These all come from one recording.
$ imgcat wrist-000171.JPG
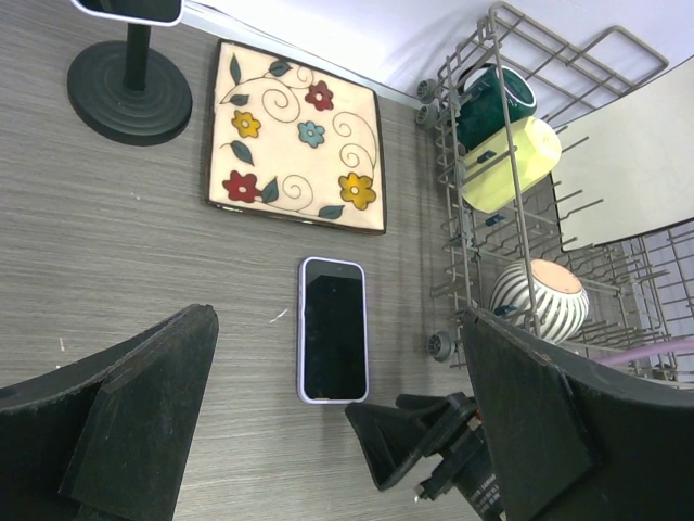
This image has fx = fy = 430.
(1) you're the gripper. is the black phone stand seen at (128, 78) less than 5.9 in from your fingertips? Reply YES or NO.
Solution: NO
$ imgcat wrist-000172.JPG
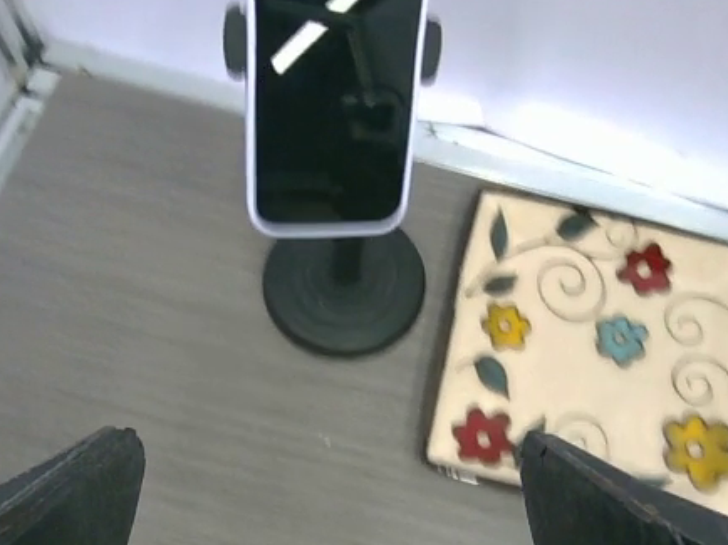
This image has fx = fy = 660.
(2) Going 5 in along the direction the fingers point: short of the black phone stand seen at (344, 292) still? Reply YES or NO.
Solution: YES
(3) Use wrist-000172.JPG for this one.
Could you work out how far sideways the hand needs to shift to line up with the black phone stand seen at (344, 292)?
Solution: Approximately 0.2 in right.
